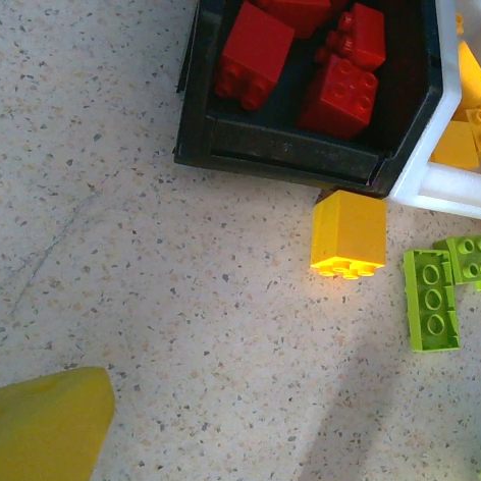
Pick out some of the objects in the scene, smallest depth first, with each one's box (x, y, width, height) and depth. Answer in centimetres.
black plastic bin: [174, 0, 268, 197], 18.2 cm
red toy block: [214, 2, 79, 108], 20.8 cm
yellow toy block: [311, 191, 75, 88], 21.3 cm
red toy block: [298, 55, 80, 85], 21.6 cm
red toy block: [315, 3, 70, 68], 22.0 cm
green toy block: [404, 250, 56, 102], 25.2 cm
yellow toy block: [431, 120, 48, 49], 25.6 cm

